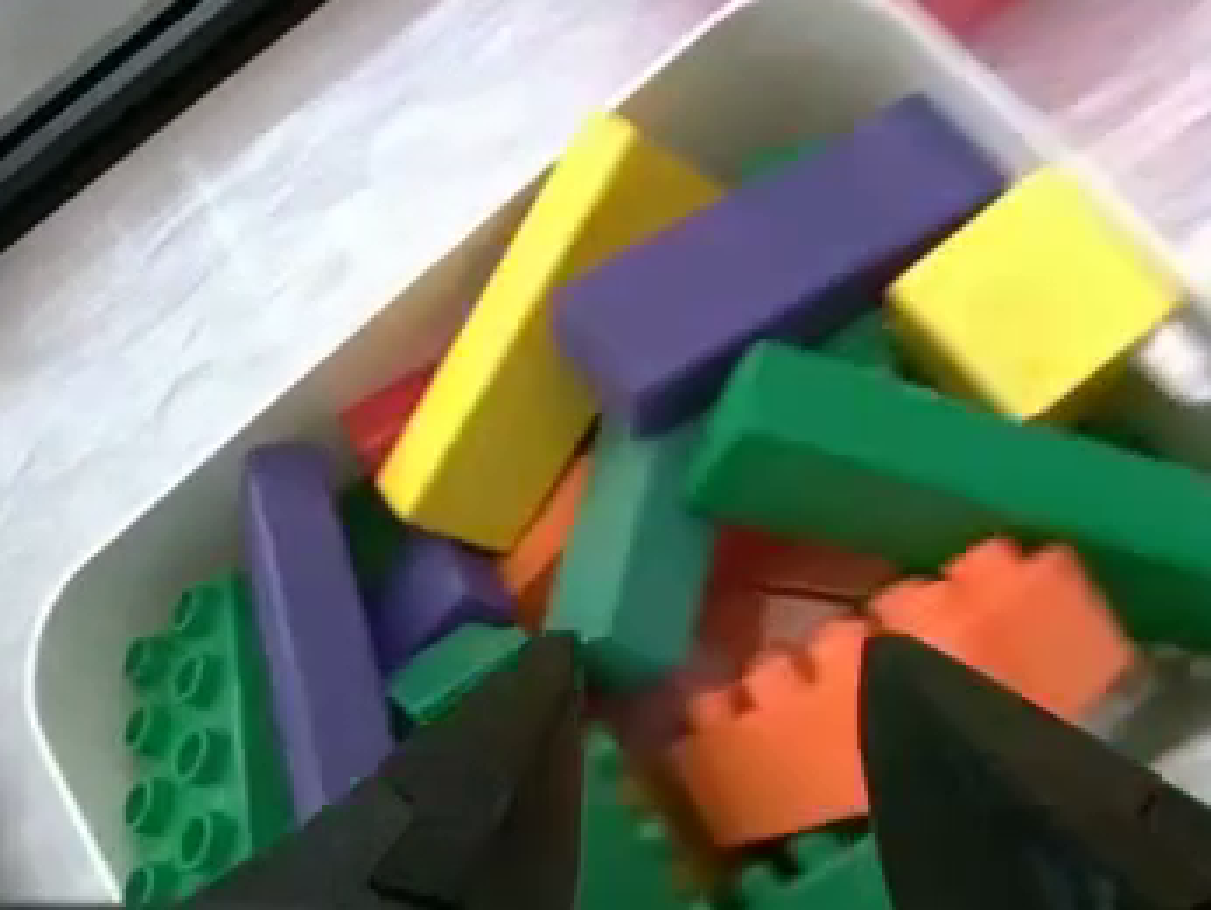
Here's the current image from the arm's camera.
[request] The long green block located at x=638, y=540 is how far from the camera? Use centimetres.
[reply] 17.5 cm
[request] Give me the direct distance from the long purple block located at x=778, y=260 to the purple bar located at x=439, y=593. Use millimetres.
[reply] 81 mm
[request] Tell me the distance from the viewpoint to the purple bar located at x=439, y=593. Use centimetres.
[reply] 20.0 cm
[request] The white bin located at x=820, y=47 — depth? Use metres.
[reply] 0.195 m
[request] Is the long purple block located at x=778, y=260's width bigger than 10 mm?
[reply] yes
